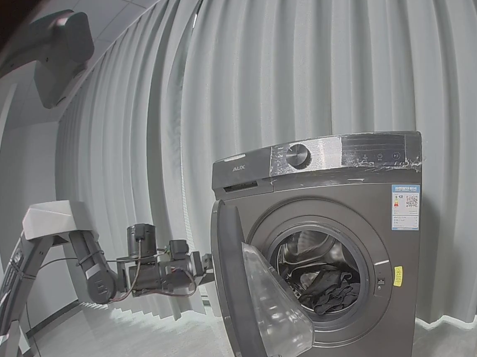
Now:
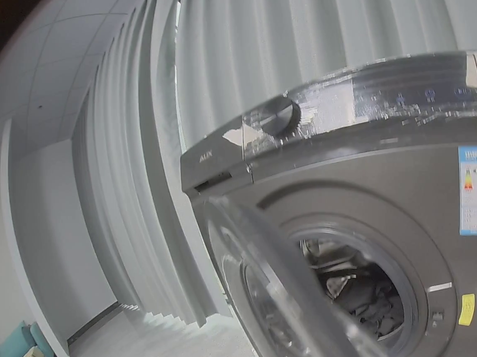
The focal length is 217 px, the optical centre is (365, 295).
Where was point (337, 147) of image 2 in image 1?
[329, 178]
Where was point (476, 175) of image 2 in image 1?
[400, 199]
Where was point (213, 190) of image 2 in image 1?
[240, 192]
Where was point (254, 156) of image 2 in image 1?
[278, 175]
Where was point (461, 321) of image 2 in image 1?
[395, 284]
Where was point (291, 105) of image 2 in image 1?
[307, 151]
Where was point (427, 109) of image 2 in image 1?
[377, 164]
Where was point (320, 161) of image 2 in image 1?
[318, 185]
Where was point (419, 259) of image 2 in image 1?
[370, 245]
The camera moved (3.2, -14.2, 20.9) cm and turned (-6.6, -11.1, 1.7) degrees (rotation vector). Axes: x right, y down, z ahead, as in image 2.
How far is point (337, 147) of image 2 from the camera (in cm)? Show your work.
Same point in image 1: (329, 178)
Lens distortion: too large to triangulate
Estimated depth ≈ 25.0 cm
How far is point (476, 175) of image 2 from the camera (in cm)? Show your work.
Same point in image 1: (400, 199)
Lens distortion: too large to triangulate
Estimated depth ≈ 22.6 cm
